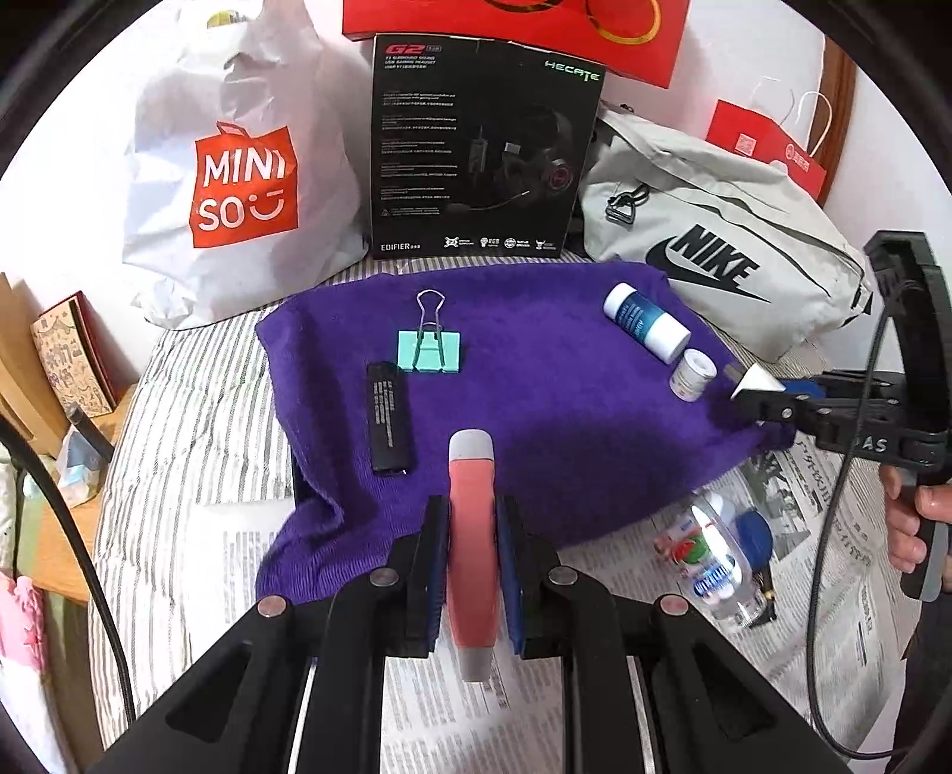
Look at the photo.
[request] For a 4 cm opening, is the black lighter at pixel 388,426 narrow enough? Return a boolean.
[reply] True
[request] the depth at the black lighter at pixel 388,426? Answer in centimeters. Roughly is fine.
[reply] 20 cm
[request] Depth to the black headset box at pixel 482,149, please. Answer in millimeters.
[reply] 268 mm
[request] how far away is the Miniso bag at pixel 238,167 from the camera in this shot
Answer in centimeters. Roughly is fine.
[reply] 16 cm
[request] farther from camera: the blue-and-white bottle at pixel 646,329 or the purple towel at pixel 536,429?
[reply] The blue-and-white bottle
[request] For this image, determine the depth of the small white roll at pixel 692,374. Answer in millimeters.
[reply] 237 mm
